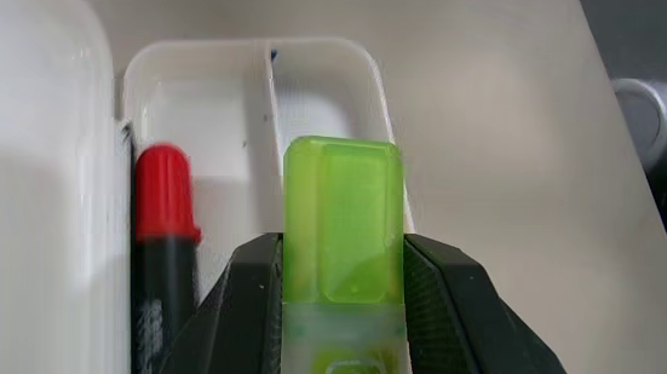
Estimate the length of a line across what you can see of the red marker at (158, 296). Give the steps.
Actual span ~ 1.7 cm
Edge pixels: (132, 295), (196, 298)
Span in the image = sqrt((196 - 132)**2 + (298 - 295)**2) = 64 px
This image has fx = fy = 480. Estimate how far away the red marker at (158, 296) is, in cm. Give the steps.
Depth = focal length * actual span / span in the image = 480 * 1.7 / 64 = 12.8 cm
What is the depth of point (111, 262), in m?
0.134
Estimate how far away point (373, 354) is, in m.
0.086
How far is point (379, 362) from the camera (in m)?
0.086
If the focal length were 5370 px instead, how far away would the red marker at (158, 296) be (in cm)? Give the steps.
Depth = focal length * actual span / span in the image = 5370 * 1.7 / 64 = 142.6 cm
